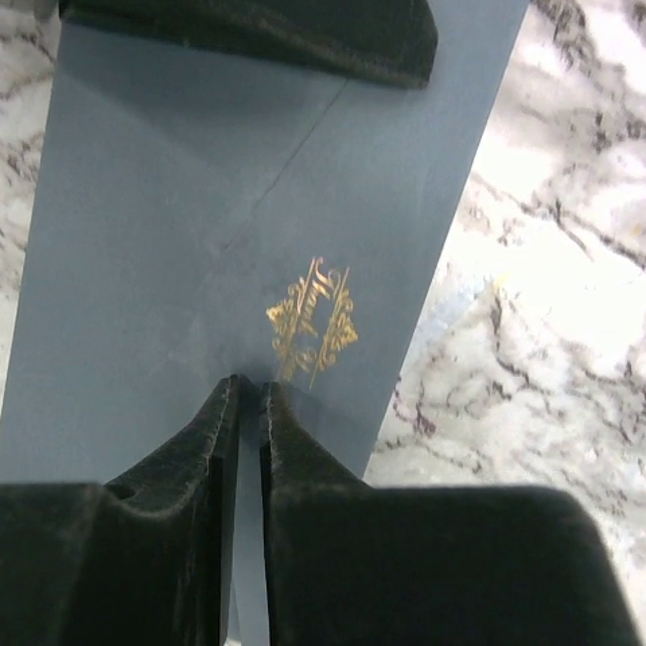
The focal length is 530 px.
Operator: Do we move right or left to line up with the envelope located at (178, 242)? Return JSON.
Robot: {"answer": "left"}
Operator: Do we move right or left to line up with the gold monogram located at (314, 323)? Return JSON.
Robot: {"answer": "right"}
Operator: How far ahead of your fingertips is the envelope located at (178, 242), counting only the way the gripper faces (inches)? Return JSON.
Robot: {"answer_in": 1.2}
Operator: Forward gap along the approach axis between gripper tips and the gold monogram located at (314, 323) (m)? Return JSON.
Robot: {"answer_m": 0.013}
